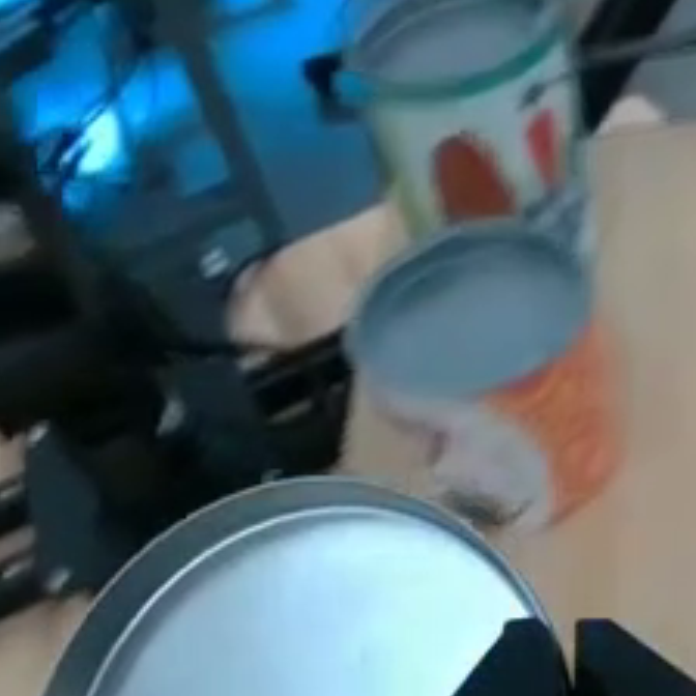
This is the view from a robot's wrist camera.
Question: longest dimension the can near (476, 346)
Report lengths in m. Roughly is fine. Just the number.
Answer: 0.08

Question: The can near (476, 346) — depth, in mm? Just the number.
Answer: 244

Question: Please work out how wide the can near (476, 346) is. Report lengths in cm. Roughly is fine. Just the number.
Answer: 5

